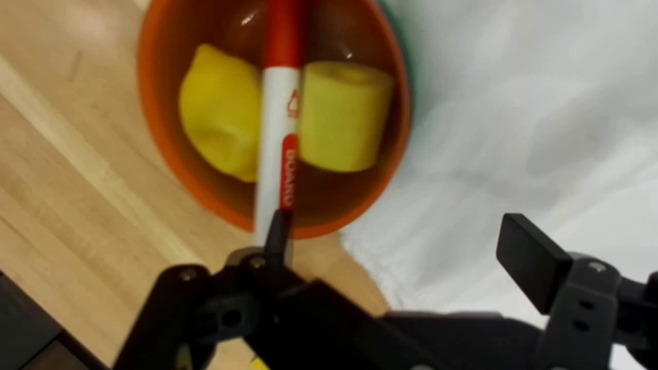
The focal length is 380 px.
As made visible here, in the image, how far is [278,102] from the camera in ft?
0.511

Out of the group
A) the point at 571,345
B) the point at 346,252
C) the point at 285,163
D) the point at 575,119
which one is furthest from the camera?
the point at 346,252

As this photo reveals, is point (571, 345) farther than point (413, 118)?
No

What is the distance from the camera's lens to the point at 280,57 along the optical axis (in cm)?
15.5

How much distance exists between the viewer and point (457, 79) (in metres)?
0.185

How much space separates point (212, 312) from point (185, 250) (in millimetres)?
193

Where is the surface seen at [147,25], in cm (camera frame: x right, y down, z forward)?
(-7.7, -6.7, 15.9)

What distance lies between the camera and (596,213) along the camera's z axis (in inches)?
7.79

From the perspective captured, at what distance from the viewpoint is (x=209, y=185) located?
183 millimetres

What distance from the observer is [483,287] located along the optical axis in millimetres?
231

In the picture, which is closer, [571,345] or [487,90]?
[571,345]

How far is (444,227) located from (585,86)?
0.097 metres

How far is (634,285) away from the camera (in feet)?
0.375

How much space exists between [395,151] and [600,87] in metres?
0.102

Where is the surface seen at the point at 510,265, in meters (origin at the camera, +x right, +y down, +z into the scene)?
(0.072, 0.032, 0.151)

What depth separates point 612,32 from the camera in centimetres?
16.3

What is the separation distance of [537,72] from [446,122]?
46mm

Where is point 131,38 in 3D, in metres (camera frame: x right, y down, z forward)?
(-0.118, -0.087, 0.225)

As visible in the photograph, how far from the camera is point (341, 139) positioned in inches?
6.08

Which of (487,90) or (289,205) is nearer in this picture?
(289,205)

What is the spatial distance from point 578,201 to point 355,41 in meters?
0.141

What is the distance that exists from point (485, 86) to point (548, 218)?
81mm

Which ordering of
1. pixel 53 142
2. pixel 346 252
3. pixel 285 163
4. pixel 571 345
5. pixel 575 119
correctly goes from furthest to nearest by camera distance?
1. pixel 53 142
2. pixel 346 252
3. pixel 575 119
4. pixel 285 163
5. pixel 571 345
